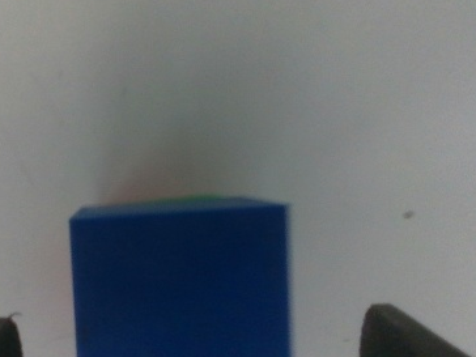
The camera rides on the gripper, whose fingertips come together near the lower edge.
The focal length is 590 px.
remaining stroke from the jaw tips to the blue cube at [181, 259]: 3.4 centimetres
